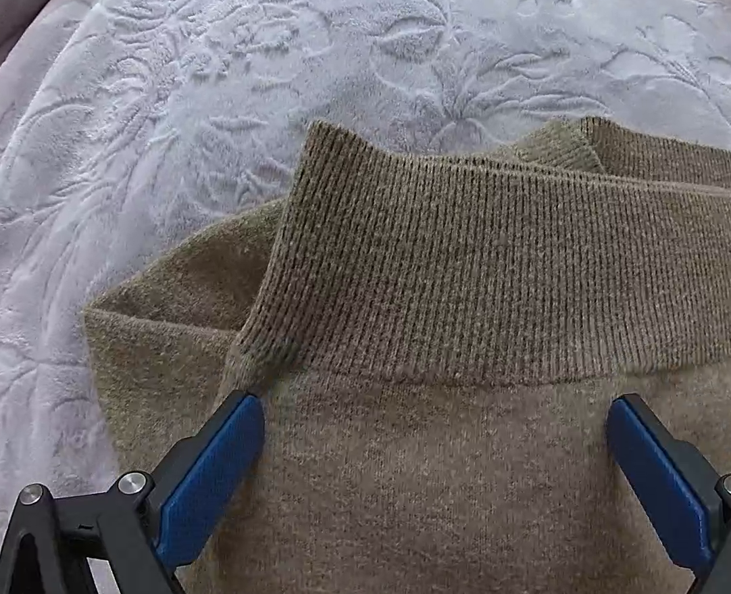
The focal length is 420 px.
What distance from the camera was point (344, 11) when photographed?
0.483ft

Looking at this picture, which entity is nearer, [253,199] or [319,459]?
[319,459]

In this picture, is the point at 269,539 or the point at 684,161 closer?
the point at 269,539

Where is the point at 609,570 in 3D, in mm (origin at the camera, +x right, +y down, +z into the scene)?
(74, 92, 96)

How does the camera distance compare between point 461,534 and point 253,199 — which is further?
point 253,199

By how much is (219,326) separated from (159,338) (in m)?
0.021

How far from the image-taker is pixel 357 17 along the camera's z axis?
14.6 cm

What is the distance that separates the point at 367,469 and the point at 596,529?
2.92 inches

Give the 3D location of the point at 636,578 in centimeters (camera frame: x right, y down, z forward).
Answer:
(8.6, 9.9, 9.4)

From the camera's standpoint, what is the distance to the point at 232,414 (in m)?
0.104

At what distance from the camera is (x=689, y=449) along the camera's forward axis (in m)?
0.072

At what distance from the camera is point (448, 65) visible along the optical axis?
0.143 metres

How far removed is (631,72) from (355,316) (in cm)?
16.7

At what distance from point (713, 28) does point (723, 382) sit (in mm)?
216

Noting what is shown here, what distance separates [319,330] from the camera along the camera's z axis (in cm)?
11.9

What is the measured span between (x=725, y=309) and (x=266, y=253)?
167mm

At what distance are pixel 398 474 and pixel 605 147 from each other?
0.451 feet

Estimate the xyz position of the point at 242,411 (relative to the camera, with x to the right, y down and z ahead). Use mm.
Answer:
(-34, 31, 106)

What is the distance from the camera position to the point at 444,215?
12.1 centimetres

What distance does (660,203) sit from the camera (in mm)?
120

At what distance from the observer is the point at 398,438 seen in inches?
4.49
